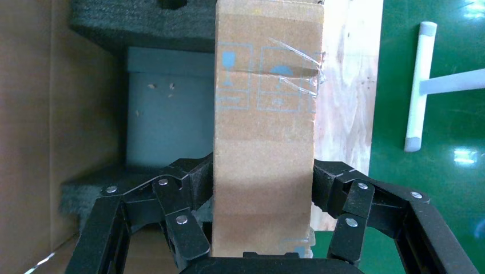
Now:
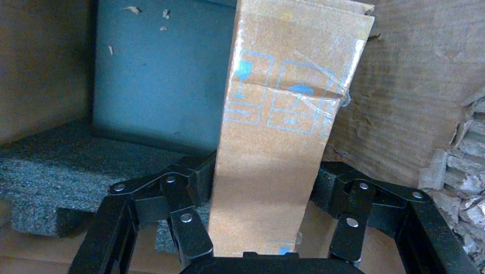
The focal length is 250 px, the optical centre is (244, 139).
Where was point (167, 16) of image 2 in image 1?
[172, 87]
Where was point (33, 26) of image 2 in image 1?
[91, 104]
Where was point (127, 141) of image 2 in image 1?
[150, 173]
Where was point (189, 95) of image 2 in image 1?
[191, 136]
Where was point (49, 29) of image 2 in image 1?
[99, 105]
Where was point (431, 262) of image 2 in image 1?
on the gripper
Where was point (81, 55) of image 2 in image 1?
[116, 118]
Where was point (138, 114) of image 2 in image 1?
[156, 153]
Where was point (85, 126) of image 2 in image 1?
[120, 167]
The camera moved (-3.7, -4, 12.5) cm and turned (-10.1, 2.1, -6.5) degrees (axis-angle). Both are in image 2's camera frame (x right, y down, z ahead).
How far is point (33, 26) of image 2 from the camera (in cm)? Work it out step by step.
In image 1: (91, 104)
Lens distortion: small
Without the rotation = (91, 104) rotated by (10.1, -2.1, 6.5) degrees = (78, 37)
Disparity in x = 78 − 33 = 45 px
Pixels from centre = 78 − 244 = -166 px
Depth = (focal length × move right − pixels from centre × move ahead) ÷ disparity = (250 × (-3.7) − (-166) × 12.5) ÷ 45 = (-925 − (-2075)) ÷ 45 = 1150 ÷ 45 = 25.6 cm
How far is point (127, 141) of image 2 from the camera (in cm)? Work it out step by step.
In image 1: (150, 173)
Lens distortion: small
Without the rotation = (150, 173) rotated by (10.1, -2.1, 6.5) degrees = (139, 118)
Disparity in y = 118 − 141 = -23 px
Pixels from centre = 118 − 139 = -21 px
Depth = (focal length × move down − pixels from centre × move ahead) ÷ disparity = (250 × (-4) − (-21) × 12.5) ÷ (-23) = (-1000 − (-262.5)) ÷ (-23) = -737.5 ÷ (-23) = 32.1 cm
